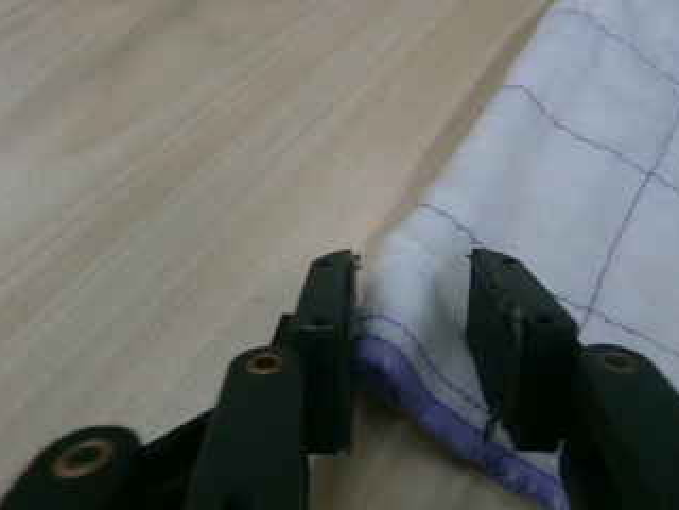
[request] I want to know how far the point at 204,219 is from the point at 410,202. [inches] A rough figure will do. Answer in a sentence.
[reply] The Euclidean distance from the point at 204,219 to the point at 410,202 measures 2 in.
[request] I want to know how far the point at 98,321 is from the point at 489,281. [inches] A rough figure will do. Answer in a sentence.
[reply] The Euclidean distance from the point at 98,321 to the point at 489,281 measures 4 in.
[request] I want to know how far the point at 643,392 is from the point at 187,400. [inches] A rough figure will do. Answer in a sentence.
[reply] The Euclidean distance from the point at 643,392 to the point at 187,400 measures 3 in.
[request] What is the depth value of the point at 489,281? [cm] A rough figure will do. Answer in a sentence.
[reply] In camera coordinates, the point at 489,281 has a depth of 8 cm.
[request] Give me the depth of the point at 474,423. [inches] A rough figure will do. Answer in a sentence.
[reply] In camera coordinates, the point at 474,423 has a depth of 3 in.
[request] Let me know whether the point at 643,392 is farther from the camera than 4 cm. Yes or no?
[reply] yes
